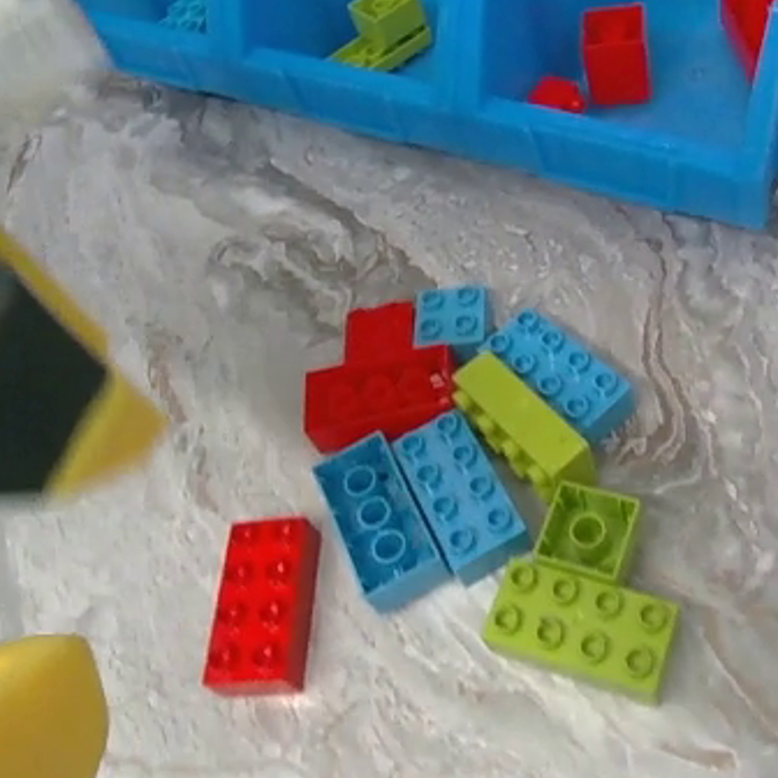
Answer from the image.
With pixel x increasing to the right, is the image centre's x minus the lime square brick at (586, 536)'s x-coordinate negative or positive?
negative
If the image centre were the origin and the x-axis pointed left, would the lime square brick at (586, 536)'s x value be negative or positive?
negative
To tow the lime green brick at (586, 628) toward the nearer side edge of the picture, do you pull it right?
yes
